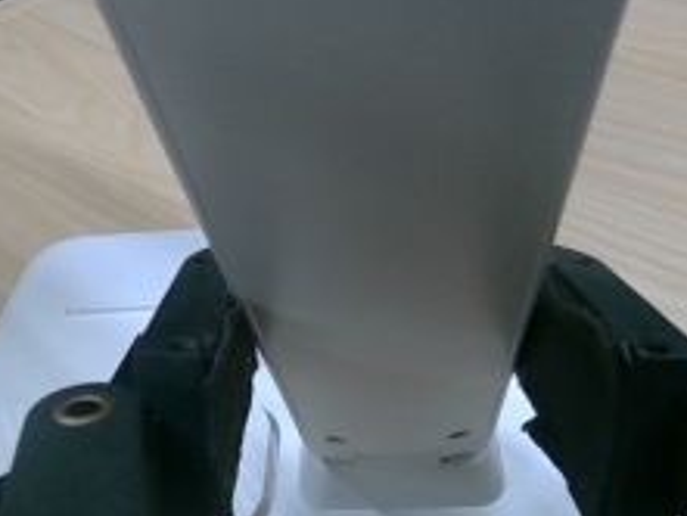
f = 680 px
Depth ordering question: the spot at (184,402) in front of the spot at (150,160) relative to the camera?
yes
Depth ordering question: the spot at (470,150) in front of the spot at (355,414) relative to the camera?
yes
Guess how far the spot at (654,82) is from the lens. Report lengths in inches. A rough figure will do. Just the number.
12
So is the spot at (377,191) further from the camera than 4 in, would you say?
no
How much distance separates the camera from the spot at (29,26)? Report lengths in inches. A rough figure will do. Just the number.
16
